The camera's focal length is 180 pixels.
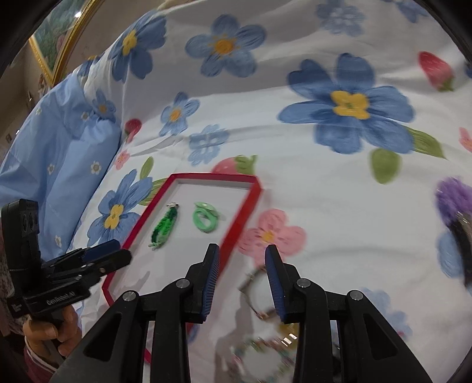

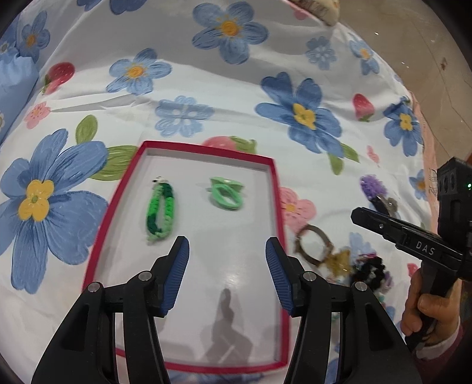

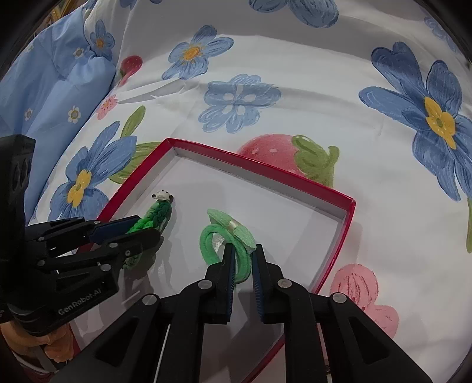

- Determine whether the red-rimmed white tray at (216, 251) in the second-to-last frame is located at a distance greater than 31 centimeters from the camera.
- No
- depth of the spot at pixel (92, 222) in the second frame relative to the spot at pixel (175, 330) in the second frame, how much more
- 3.4 centimeters
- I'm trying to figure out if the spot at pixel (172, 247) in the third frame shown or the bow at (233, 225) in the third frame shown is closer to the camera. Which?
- The bow at (233, 225) in the third frame shown
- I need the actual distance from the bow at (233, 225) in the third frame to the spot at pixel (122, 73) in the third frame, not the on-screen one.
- 54.8 centimeters
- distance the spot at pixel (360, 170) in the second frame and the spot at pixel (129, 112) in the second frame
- 56.4 centimeters
